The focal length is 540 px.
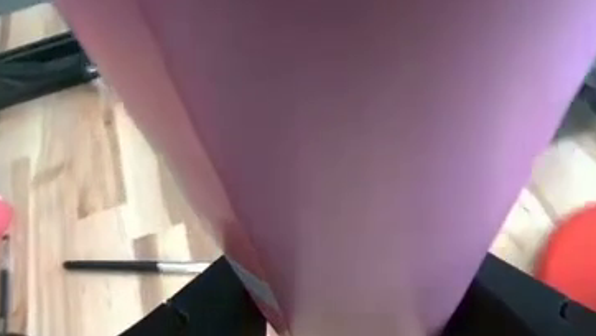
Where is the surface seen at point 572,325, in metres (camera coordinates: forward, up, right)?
(0.067, -0.020, 0.035)

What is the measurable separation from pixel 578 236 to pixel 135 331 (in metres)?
0.359

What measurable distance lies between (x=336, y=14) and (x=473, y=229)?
0.117 ft

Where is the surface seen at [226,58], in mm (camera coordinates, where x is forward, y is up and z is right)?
(40, 8, -5)

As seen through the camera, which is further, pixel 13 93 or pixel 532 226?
pixel 13 93

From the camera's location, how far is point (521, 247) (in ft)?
1.270

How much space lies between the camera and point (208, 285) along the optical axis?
0.080 metres

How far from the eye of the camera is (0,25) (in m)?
0.665

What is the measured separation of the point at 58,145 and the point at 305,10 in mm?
540

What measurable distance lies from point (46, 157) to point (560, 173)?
46.0 cm

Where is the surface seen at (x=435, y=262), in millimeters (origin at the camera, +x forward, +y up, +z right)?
(66, -12, 17)

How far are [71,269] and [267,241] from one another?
418 millimetres

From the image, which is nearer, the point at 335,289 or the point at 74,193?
the point at 335,289

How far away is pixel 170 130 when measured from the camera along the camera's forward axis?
0.049 metres

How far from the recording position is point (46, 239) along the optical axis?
1.488 feet

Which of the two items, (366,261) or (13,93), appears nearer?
(366,261)

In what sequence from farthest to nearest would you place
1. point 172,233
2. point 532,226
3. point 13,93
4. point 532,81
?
point 13,93
point 172,233
point 532,226
point 532,81

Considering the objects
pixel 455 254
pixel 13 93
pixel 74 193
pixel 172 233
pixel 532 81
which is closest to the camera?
pixel 532 81

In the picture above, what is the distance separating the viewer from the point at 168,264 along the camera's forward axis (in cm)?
41.6

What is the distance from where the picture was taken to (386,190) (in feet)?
0.167

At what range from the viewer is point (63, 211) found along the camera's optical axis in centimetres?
47.0

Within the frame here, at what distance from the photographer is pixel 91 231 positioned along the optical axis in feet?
1.486

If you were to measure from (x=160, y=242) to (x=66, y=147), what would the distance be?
16.2 cm
